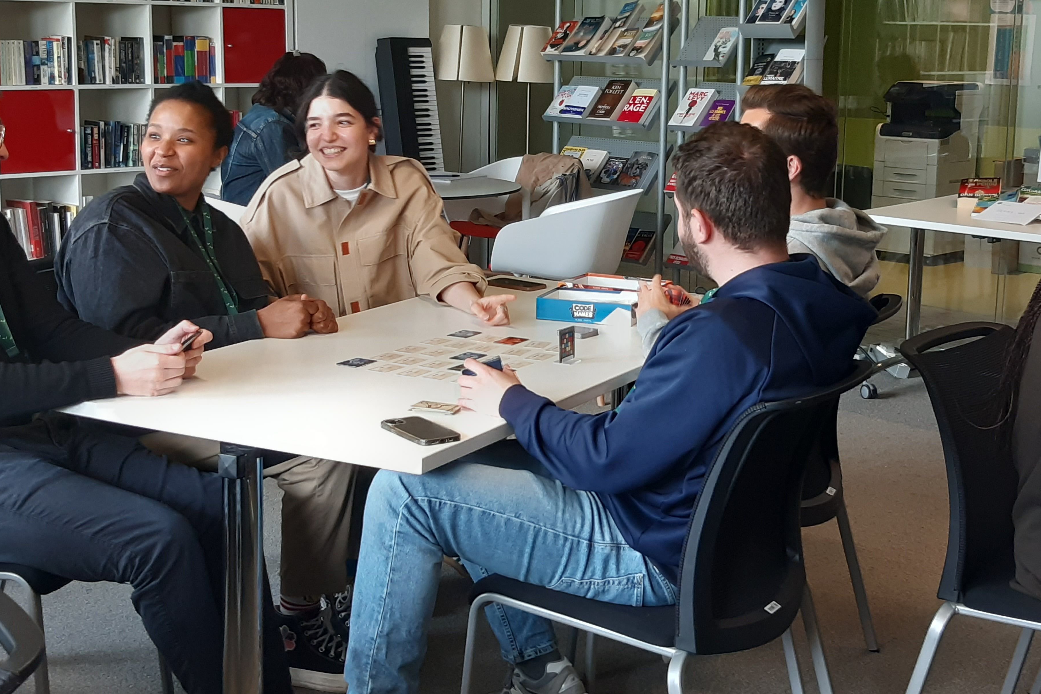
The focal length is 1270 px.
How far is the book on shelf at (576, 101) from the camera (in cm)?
728.1
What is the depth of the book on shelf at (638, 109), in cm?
699.2
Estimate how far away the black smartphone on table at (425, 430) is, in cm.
209.4
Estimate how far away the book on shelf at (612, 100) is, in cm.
717.2
